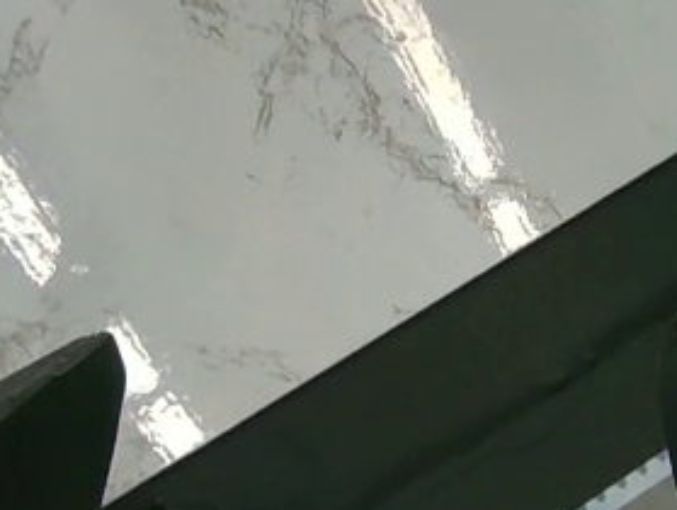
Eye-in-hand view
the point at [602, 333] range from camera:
0.390 meters.
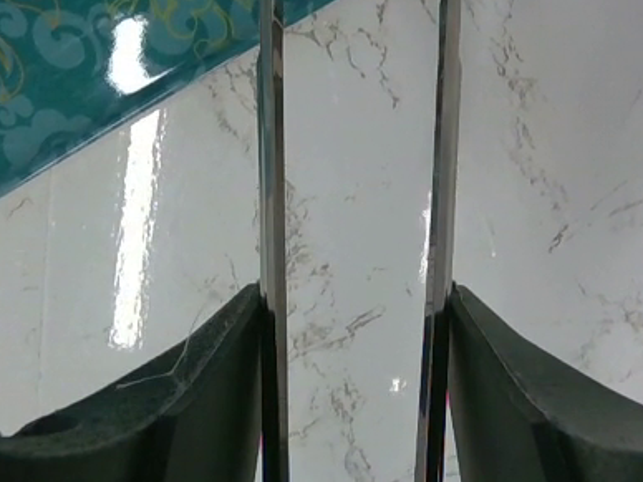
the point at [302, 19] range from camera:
0.220 meters.
